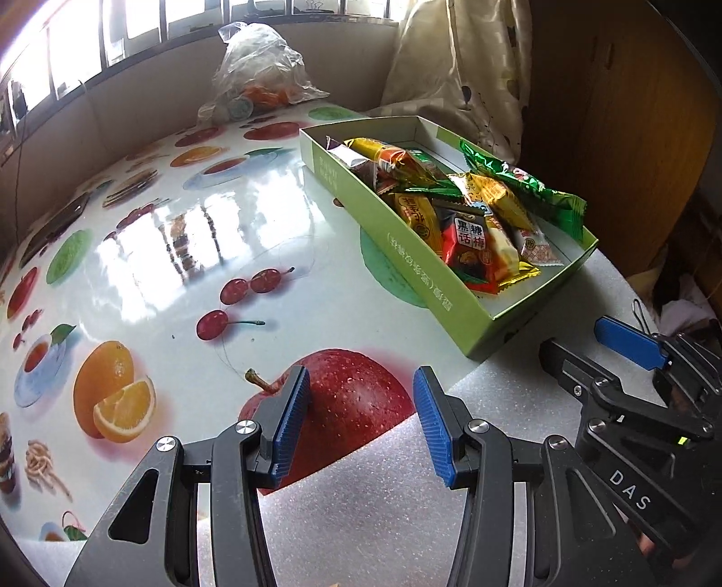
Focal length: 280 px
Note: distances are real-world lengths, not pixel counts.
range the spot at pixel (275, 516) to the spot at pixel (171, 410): 74 mm
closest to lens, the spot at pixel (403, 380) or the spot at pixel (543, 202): The spot at pixel (403, 380)
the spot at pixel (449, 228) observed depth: 157 mm
